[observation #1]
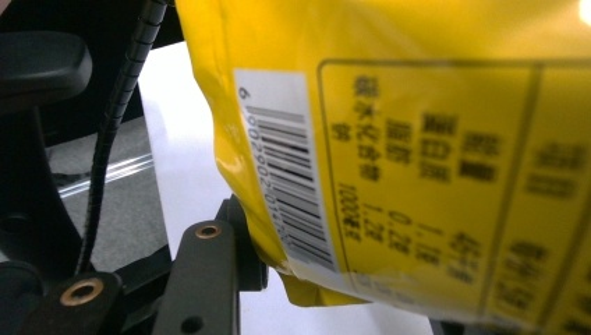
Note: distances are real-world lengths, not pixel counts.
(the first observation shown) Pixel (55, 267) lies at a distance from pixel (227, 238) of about 344 mm.
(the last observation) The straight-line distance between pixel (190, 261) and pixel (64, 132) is 1315 mm.
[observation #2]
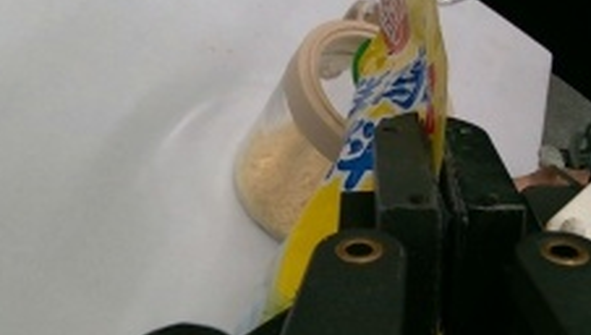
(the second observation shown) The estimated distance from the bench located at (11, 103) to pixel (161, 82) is 73 mm.
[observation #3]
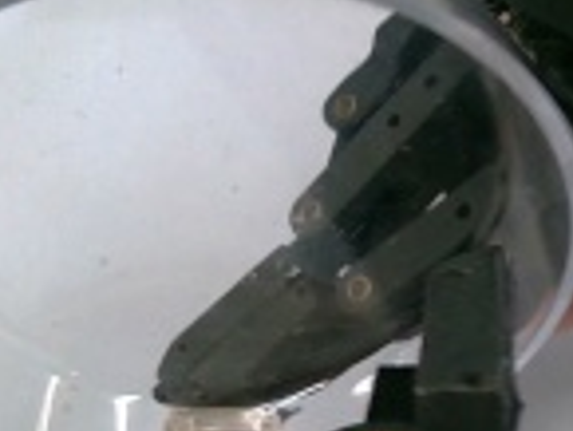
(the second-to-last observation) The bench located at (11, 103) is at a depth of 287 mm.
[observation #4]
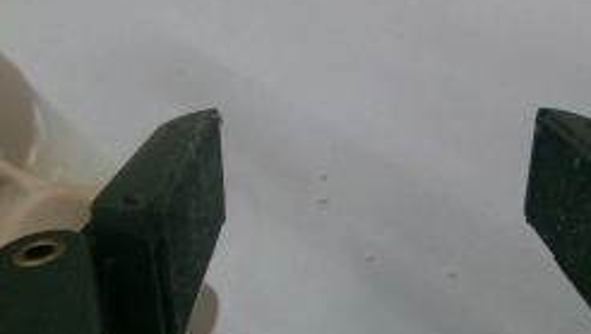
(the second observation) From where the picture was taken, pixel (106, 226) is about 274 mm away.
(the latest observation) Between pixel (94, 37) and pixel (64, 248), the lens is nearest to pixel (64, 248).
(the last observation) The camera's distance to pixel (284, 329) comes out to 166 mm.
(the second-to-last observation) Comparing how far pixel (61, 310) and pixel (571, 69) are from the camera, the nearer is pixel (61, 310).
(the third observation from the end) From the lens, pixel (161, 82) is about 324 mm away.
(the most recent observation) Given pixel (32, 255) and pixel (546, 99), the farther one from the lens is pixel (546, 99).
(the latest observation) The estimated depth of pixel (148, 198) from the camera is 73 mm.
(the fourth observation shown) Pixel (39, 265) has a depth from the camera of 68 mm.
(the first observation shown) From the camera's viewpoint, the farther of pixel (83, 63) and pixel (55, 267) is pixel (55, 267).
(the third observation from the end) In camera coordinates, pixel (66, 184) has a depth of 277 mm.
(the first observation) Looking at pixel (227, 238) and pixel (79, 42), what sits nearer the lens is pixel (227, 238).
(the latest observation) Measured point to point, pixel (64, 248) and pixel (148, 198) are 12 mm apart.
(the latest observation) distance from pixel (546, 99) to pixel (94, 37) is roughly 213 mm
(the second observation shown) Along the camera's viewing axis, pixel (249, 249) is 294 mm out.
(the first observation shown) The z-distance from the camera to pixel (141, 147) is 1221 mm.
